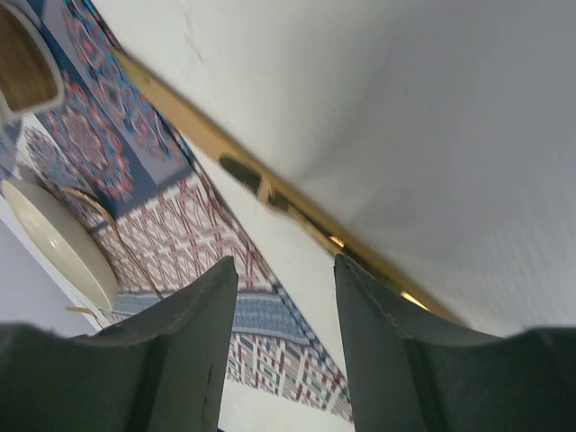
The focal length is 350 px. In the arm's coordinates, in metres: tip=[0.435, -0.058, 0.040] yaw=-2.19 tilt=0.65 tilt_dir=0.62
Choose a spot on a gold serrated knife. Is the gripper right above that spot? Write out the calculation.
Gold serrated knife: pixel (271, 189)
Going straight down, the gripper lands at: (318, 229)
Gap right in the picture: about -0.027 m
Gap up in the picture: about 0.012 m
Picture right, in the arm's axes = (cos(yaw), sin(yaw)) = (cos(-2.19), sin(-2.19)) = (-0.580, -0.814)
Picture up, in the arm's axes = (-sin(yaw), cos(yaw)) = (0.814, -0.580)
Move = gap right * picture right + gap up * picture up = -0.027 * (-0.580, -0.814) + 0.012 * (0.814, -0.580) = (0.025, 0.015) m
New position = tip + move = (0.435, -0.058) + (0.025, 0.015) = (0.460, -0.043) m
Distance to move = sqrt(0.025^2 + 0.015^2) = 0.029 m
Lined up (within 0.02 m)? 0.029 >= 0.02, so no
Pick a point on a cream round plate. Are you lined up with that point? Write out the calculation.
Cream round plate: pixel (50, 225)
Going straight down, the gripper lands at: (318, 229)
Gap right in the picture: about -0.303 m
Gap up in the picture: about -0.124 m
Picture right, in the arm's axes = (cos(yaw), sin(yaw)) = (cos(-2.19), sin(-2.19)) = (-0.580, -0.814)
Picture up, in the arm's axes = (-sin(yaw), cos(yaw)) = (0.814, -0.580)
Move = gap right * picture right + gap up * picture up = -0.303 * (-0.580, -0.814) + (-0.124) * (0.814, -0.580) = (0.075, 0.319) m
New position = tip + move = (0.435, -0.058) + (0.075, 0.319) = (0.510, 0.261) m
Distance to move = sqrt(0.075^2 + 0.319^2) = 0.328 m
Lined up (within 0.02 m)? 0.328 >= 0.02, so no
